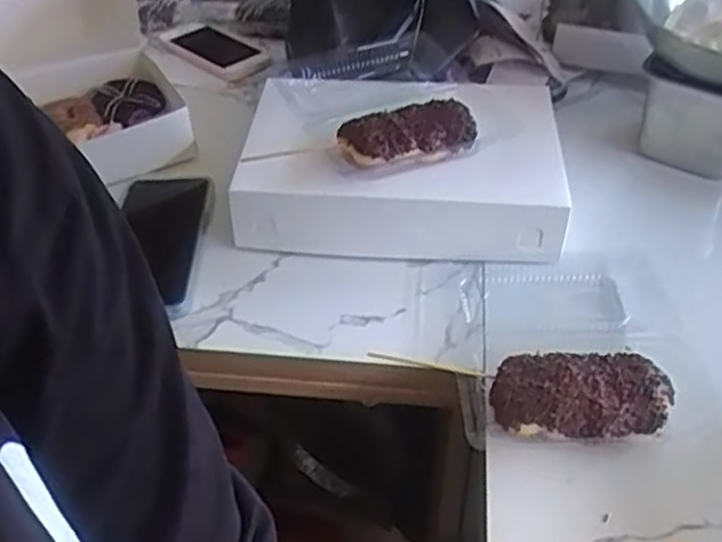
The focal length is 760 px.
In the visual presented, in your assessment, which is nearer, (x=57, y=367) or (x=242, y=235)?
(x=57, y=367)

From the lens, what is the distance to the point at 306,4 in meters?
0.80

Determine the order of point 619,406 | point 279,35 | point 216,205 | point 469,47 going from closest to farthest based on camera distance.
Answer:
point 619,406, point 216,205, point 469,47, point 279,35

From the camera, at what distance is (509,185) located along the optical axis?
59.6cm

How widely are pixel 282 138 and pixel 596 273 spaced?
0.28m

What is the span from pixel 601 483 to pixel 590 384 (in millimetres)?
62

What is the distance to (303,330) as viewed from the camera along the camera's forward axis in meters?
0.57

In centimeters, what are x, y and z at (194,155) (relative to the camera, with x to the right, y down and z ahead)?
(-15.8, -10.9, 71.5)

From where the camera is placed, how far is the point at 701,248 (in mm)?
746

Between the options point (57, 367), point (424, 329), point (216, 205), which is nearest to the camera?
point (57, 367)

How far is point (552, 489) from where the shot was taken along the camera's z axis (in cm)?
48.3

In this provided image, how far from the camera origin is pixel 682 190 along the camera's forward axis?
0.71 metres

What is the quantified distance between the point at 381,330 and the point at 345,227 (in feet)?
0.32

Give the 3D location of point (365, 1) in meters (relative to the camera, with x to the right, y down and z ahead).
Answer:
(0.004, -0.270, 0.758)

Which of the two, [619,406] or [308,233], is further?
[308,233]

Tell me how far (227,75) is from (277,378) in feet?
1.36

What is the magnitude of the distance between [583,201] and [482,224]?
0.32m

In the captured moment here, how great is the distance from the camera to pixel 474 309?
0.58 metres

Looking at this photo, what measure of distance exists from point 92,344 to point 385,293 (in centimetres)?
39.0

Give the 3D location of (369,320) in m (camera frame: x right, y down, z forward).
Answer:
(0.006, 0.038, 0.579)

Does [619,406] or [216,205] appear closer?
[619,406]

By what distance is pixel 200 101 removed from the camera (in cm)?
81.9

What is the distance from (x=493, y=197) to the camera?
598 millimetres
